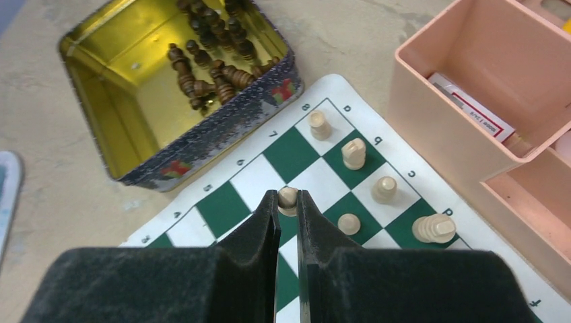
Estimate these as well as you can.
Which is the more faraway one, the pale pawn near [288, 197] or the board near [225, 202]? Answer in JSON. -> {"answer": "board"}
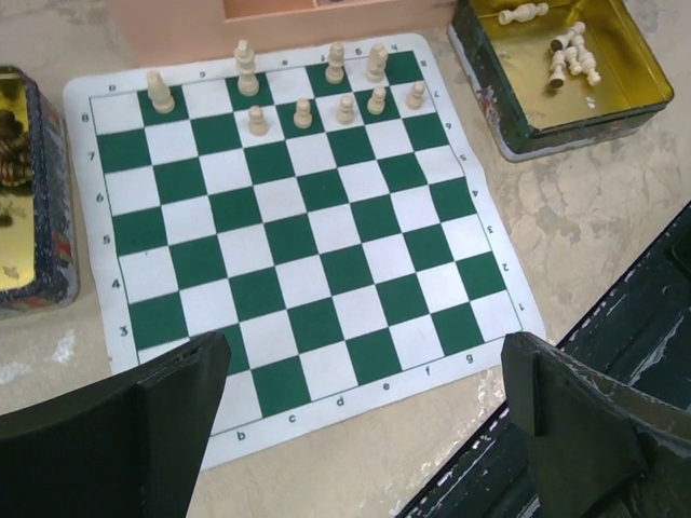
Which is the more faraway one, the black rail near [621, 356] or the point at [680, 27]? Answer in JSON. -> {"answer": "point at [680, 27]"}
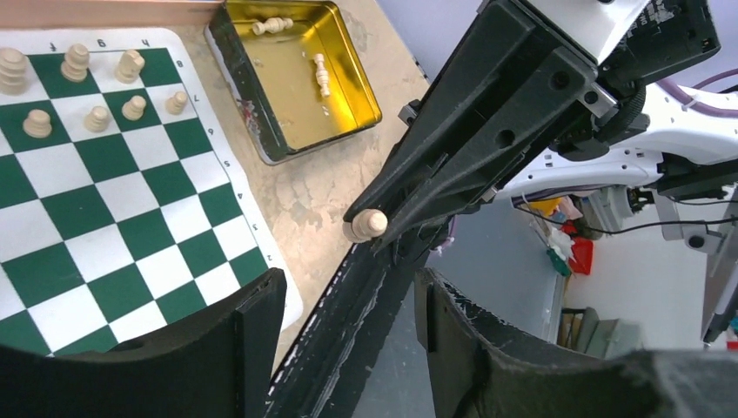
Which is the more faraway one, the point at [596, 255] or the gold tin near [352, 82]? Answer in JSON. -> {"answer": "point at [596, 255]"}
